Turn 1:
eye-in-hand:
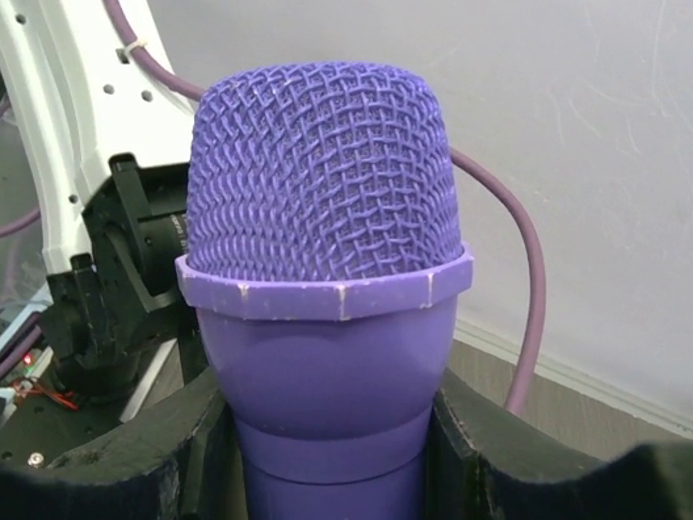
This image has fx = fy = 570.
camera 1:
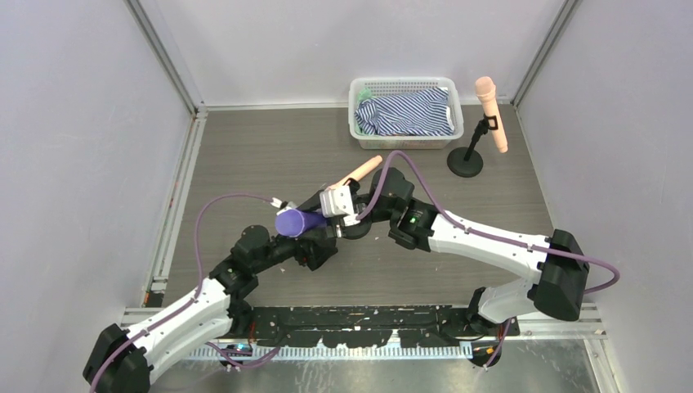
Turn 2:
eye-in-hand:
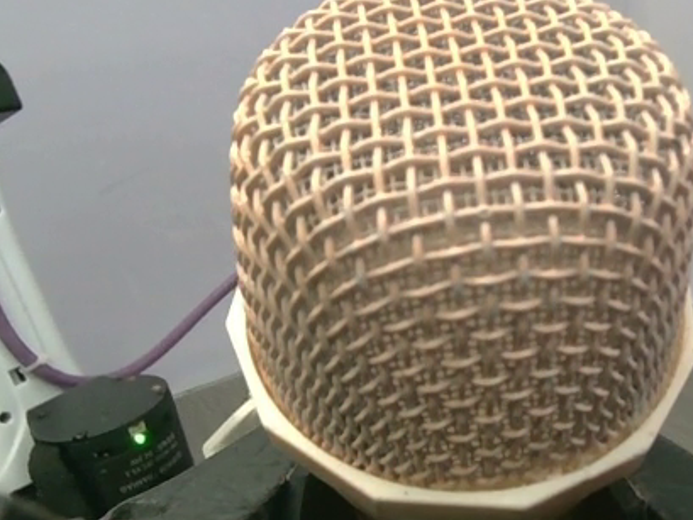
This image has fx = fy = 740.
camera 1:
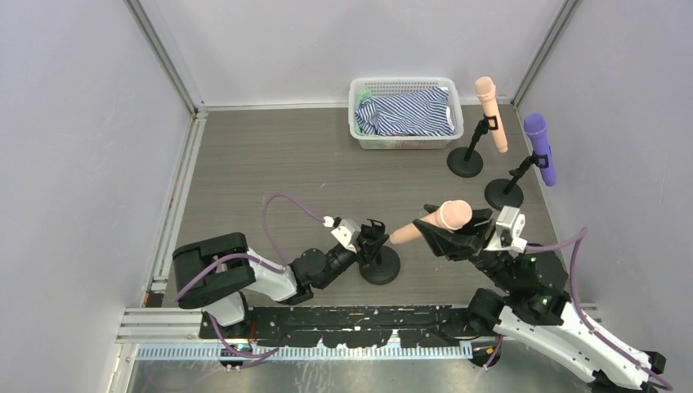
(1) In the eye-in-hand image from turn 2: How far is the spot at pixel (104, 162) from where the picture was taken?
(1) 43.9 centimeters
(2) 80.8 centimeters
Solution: (2) 80.8 centimeters
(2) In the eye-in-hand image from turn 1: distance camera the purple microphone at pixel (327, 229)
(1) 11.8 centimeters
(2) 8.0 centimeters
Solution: (2) 8.0 centimeters
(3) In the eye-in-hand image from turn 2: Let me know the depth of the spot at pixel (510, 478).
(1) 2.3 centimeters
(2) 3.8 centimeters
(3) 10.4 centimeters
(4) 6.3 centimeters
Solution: (4) 6.3 centimeters
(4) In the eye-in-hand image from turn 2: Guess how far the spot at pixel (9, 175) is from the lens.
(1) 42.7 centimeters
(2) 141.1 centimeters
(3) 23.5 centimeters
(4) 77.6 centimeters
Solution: (4) 77.6 centimeters
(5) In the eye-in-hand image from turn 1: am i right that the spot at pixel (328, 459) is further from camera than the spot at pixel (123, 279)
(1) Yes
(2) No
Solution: (2) No
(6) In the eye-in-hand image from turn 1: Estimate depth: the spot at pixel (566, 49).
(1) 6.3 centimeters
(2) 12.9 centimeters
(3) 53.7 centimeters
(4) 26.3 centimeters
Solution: (3) 53.7 centimeters
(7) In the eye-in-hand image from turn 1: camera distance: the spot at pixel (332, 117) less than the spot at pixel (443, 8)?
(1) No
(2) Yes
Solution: (2) Yes
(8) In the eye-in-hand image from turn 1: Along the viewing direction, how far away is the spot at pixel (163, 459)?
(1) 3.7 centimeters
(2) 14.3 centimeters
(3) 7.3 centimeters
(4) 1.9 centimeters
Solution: (3) 7.3 centimeters
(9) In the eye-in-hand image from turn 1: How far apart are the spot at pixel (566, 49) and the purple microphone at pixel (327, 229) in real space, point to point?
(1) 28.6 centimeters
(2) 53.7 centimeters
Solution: (2) 53.7 centimeters
